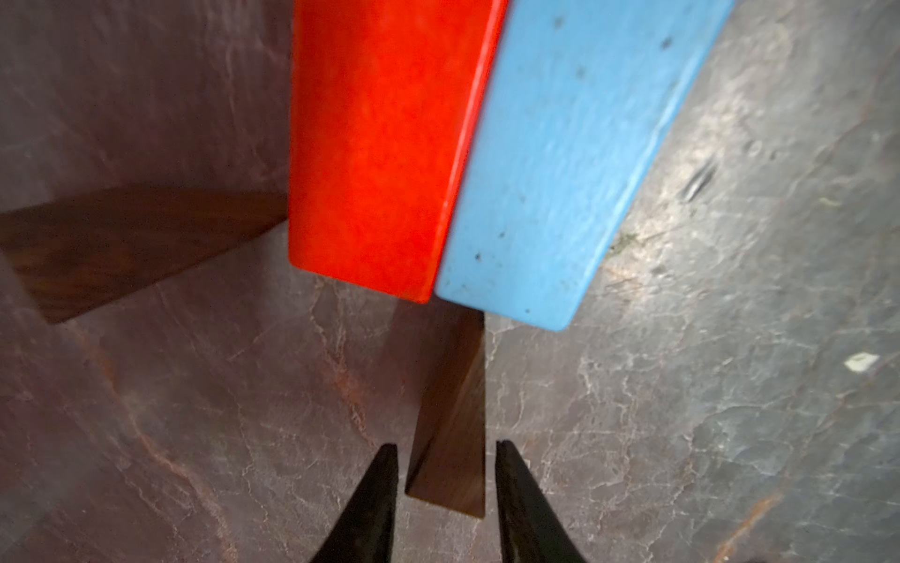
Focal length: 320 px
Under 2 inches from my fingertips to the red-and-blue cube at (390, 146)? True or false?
False.
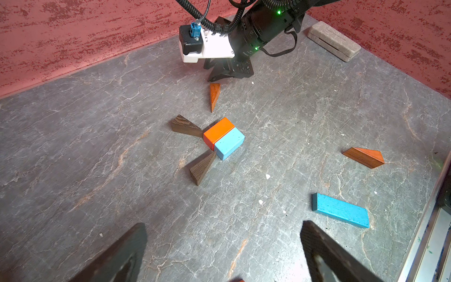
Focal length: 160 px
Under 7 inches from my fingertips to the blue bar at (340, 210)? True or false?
False.
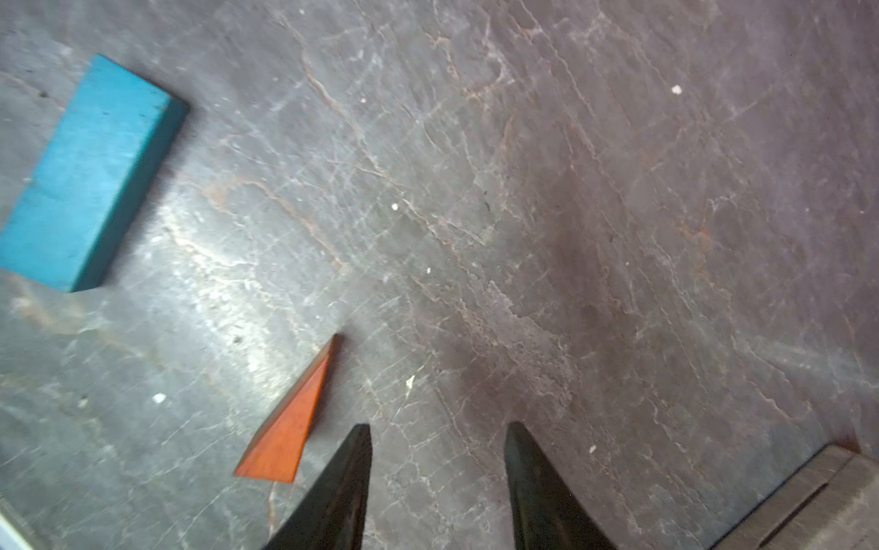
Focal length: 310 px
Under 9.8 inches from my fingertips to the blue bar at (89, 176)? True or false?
True.
